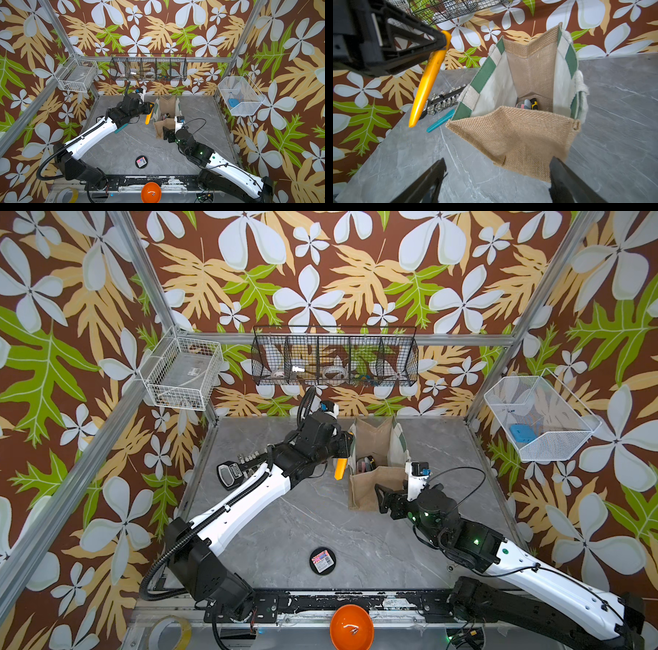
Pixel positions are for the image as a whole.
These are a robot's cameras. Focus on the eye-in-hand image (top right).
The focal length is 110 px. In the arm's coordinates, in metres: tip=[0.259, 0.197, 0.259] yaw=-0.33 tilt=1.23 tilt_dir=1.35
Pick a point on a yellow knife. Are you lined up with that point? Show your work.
Yellow knife: pixel (427, 82)
Going straight down, the gripper lands at: (525, 199)
Offset right in the image ≈ -0.090 m
Offset up in the image ≈ 0.097 m
Image right, in the arm's axes = (cos(yaw), sin(yaw)) = (cos(-0.33), sin(-0.33)) = (0.946, -0.324)
Image up, in the arm's axes = (-sin(yaw), cos(yaw)) = (0.324, 0.946)
Move = offset right * image right + offset up * image up = -0.090 * (0.946, -0.324) + 0.097 * (0.324, 0.946) = (-0.054, 0.121) m
Goal = tip + move = (0.259, 0.197) + (-0.054, 0.121) = (0.205, 0.318) m
Length of the move = sqrt((-0.054)^2 + 0.121^2) = 0.133 m
Lined up (within 0.02 m)? 0.133 >= 0.02, so no
